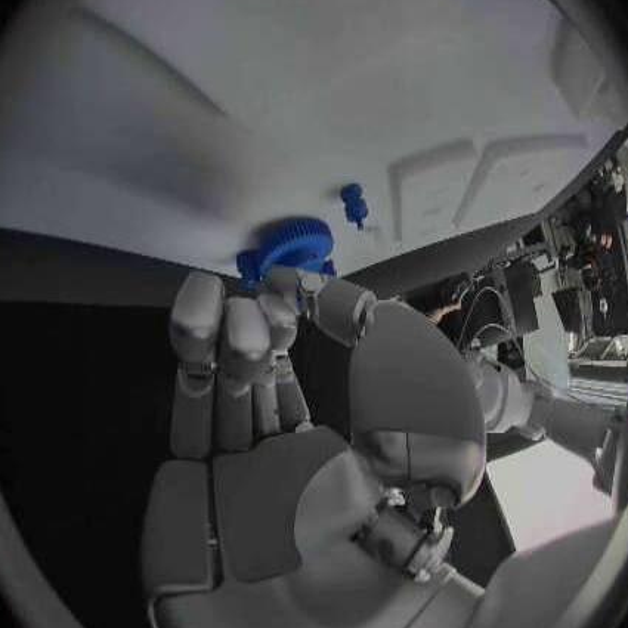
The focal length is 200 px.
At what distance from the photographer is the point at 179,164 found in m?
0.065

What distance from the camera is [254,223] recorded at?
125 millimetres

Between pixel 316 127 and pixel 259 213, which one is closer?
pixel 316 127

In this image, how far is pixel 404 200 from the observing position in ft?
0.386

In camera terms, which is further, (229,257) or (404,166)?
(229,257)

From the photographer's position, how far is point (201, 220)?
0.104m

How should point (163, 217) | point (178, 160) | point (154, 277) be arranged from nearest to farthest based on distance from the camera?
1. point (178, 160)
2. point (163, 217)
3. point (154, 277)

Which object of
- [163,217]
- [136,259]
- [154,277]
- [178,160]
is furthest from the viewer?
[154,277]

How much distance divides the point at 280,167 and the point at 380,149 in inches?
2.04

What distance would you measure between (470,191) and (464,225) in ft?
0.275

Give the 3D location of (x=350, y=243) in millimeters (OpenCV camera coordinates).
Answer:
(37, -56, 191)

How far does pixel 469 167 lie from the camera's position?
0.293 ft

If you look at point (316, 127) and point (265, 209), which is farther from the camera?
point (265, 209)

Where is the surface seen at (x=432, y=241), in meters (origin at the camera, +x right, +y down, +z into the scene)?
(0.149, -0.073, 0.220)

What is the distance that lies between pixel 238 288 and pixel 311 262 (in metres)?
0.125

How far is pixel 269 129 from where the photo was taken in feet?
0.216

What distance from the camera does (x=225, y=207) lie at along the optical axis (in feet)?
0.333

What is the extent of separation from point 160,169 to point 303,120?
0.208 ft

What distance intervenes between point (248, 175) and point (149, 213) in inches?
2.29

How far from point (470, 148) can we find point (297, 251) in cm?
12.9

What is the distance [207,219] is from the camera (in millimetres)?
105

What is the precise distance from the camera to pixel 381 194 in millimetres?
123

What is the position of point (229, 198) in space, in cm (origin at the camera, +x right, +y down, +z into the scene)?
(-4.6, -5.0, 9.6)
